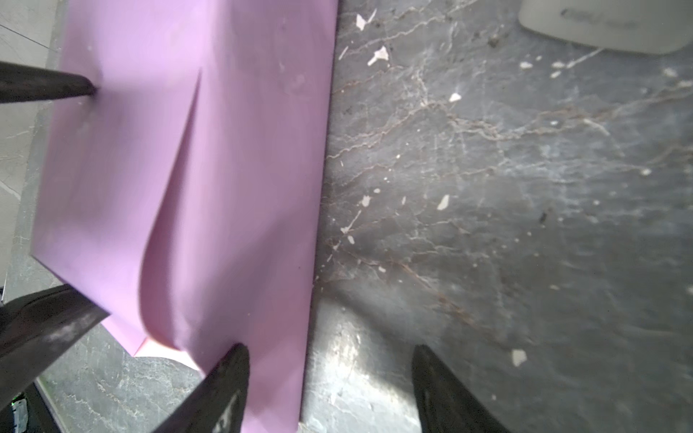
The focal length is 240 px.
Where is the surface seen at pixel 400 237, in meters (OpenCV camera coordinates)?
(0.033, 0.010, 0.117)

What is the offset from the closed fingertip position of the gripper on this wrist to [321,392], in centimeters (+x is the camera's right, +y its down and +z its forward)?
(-0.5, 3.7, 3.4)

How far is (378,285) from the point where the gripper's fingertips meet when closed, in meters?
0.040

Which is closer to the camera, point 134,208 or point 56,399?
point 134,208

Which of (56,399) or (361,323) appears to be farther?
(56,399)

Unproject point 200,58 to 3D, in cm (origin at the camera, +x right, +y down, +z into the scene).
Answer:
(-3.9, -4.4, 7.1)

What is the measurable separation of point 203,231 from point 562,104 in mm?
135

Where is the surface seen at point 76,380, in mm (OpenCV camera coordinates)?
(-278, 167, 263)

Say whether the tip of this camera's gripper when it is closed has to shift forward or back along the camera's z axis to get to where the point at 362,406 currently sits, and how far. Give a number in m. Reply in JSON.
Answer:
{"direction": "forward", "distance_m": 0.024}

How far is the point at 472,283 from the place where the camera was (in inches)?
4.00

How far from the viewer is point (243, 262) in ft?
0.281

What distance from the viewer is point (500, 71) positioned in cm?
10.3

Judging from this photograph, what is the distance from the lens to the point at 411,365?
0.109m

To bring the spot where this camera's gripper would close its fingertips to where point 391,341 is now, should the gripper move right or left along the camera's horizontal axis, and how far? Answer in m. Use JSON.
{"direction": "right", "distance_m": 0.029}

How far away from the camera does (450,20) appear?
0.114 m

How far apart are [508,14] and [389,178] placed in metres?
0.080

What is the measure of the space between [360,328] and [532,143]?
106 mm

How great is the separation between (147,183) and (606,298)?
0.509 ft

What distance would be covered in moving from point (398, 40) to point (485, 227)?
0.317ft

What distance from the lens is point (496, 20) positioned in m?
0.105

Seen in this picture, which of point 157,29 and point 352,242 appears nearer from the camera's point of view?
point 157,29

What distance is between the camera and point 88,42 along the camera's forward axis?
106 mm

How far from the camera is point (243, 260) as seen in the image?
86mm

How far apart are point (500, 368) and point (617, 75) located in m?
0.109

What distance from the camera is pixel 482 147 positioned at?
0.104m

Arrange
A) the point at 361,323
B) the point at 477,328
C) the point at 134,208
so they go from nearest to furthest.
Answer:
the point at 134,208
the point at 477,328
the point at 361,323

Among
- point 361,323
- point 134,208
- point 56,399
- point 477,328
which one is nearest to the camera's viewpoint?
point 134,208
